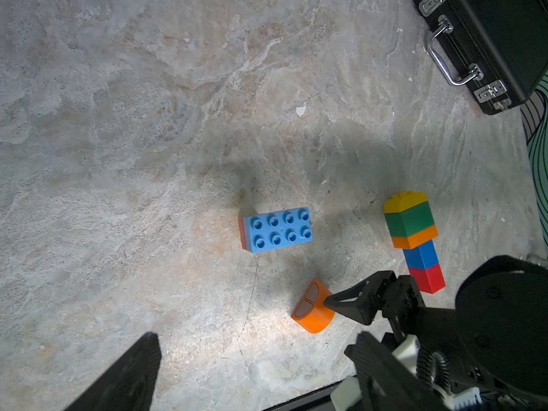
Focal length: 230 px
At what distance from the camera does point column 182, row 363 appear? In cm, please. Number only. 28.0
At what distance from the camera does the blue oblong brick seen at column 275, row 230 appear? In cm, please. Number only. 21.7
At what distance from the camera does point column 467, row 60 appear? In cm, please. Number only. 48.3
